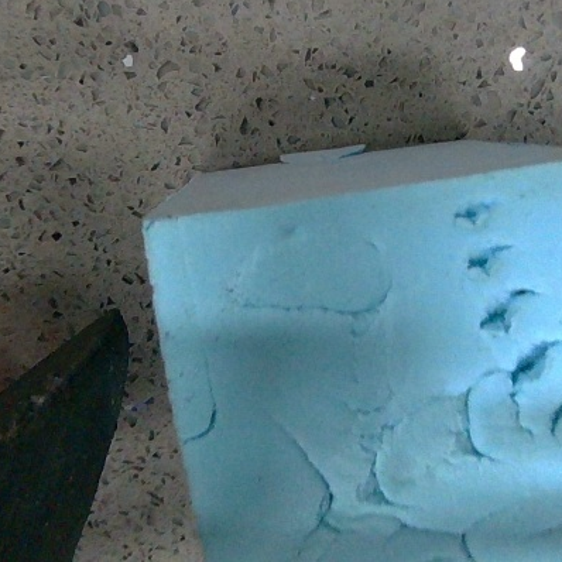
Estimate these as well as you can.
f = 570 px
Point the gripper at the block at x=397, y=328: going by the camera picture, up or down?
Up.
